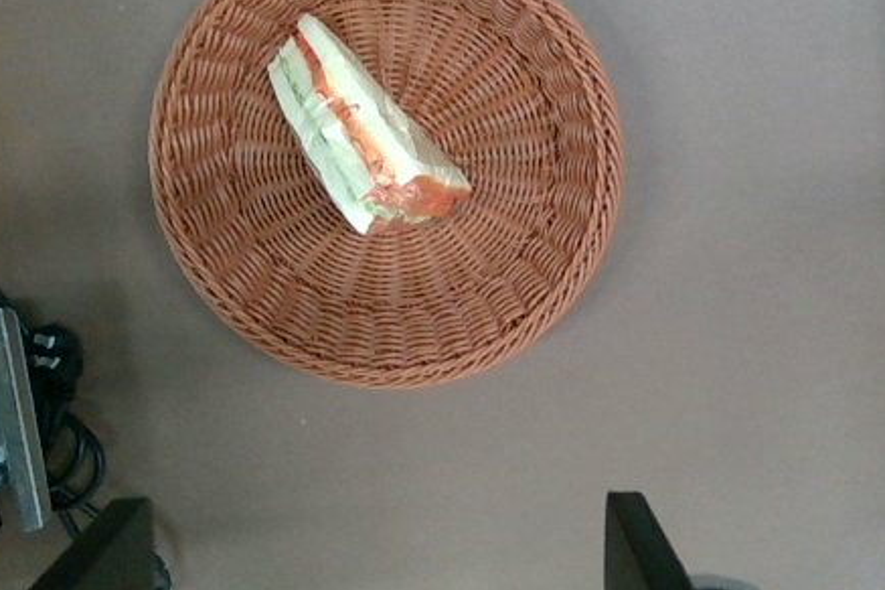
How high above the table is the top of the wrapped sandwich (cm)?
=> 12cm.
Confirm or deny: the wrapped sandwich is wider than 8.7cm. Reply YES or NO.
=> NO.
